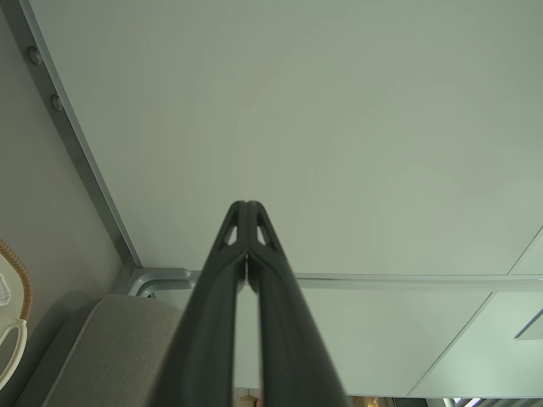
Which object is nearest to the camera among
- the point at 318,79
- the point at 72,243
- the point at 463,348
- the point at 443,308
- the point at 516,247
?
the point at 318,79

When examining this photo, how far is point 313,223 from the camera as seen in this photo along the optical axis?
738 mm

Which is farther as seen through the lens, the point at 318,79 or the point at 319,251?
the point at 319,251

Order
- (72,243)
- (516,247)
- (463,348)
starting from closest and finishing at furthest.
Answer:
(72,243)
(516,247)
(463,348)

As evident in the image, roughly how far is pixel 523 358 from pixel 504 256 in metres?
0.607

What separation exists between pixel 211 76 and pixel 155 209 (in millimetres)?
382

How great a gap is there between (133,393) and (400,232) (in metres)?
0.693

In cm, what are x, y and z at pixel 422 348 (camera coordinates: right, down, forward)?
(54.7, 52.6, 106.4)

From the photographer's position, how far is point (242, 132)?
22.84 inches

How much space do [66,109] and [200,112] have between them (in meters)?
0.298

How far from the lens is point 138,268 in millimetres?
867

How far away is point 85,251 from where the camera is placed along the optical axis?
69.9 centimetres

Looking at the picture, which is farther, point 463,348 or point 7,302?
point 463,348

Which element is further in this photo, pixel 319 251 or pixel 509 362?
pixel 509 362

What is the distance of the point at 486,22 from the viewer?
17.95 inches

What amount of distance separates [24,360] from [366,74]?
881 mm

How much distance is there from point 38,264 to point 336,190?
693mm

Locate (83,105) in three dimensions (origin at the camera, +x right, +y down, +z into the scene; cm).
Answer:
(-39.8, -20.8, 53.3)

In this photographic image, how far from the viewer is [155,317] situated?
0.596 metres

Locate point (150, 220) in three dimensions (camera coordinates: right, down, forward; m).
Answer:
(-0.333, 0.046, 0.735)

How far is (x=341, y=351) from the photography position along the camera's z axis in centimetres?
110.5

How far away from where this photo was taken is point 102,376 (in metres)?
0.477

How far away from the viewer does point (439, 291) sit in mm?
859
